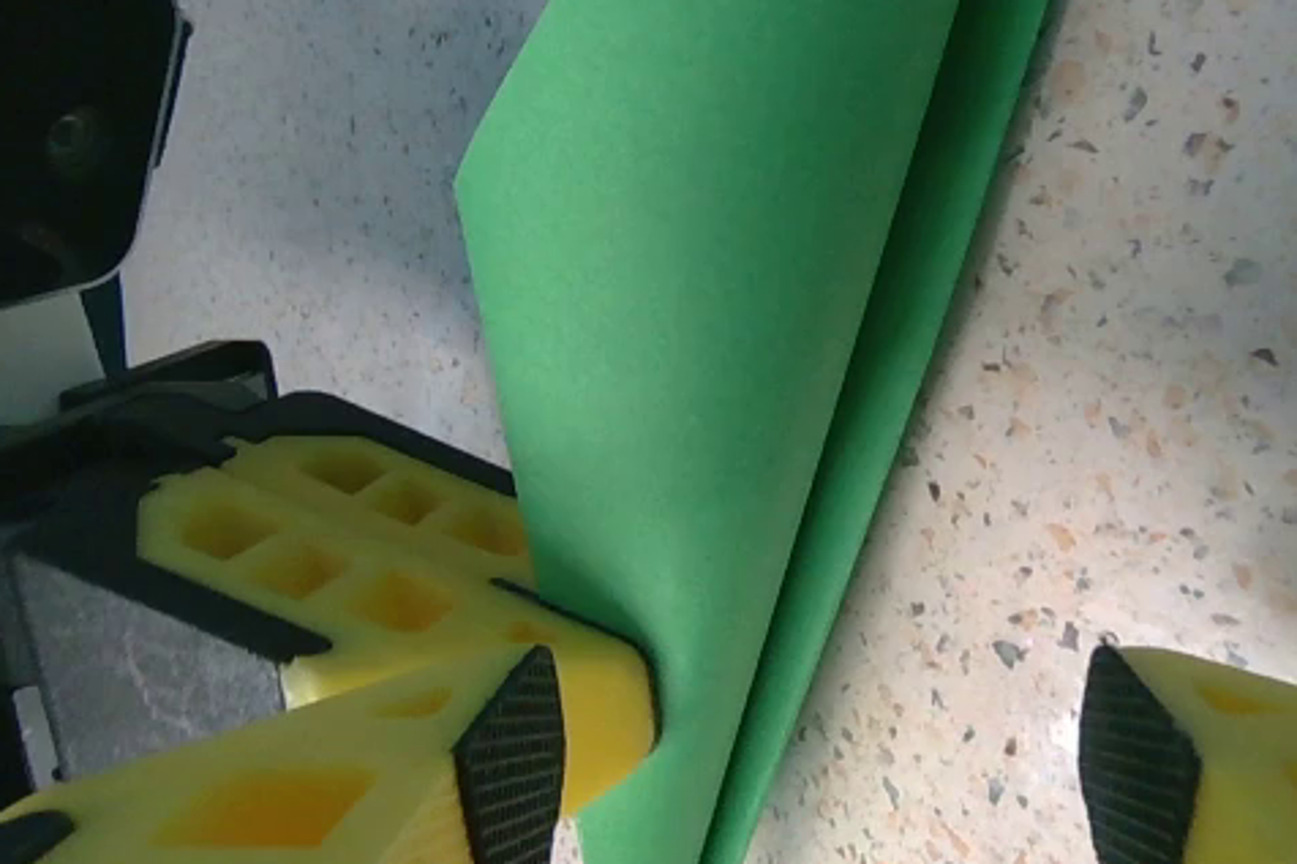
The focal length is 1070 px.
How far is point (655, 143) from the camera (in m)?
0.105
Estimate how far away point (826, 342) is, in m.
0.117
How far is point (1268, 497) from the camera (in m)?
0.102
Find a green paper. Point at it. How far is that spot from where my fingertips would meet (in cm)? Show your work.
Where the fingertips would meet: pixel (821, 701), depth ≈ 9.3 cm
Green paper: pixel (731, 156), depth ≈ 10.5 cm
Forward = object depth - fingertip depth = 10.5 - 9.3 = 1.2 cm
Right of the fingertips ≈ -0.9 cm
Down from the fingertips ≈ -4.9 cm
Straight-line distance = √(forward² + right² + down²) = √(1.2² + (-0.9)² + (-4.9)²) = 5.1 cm
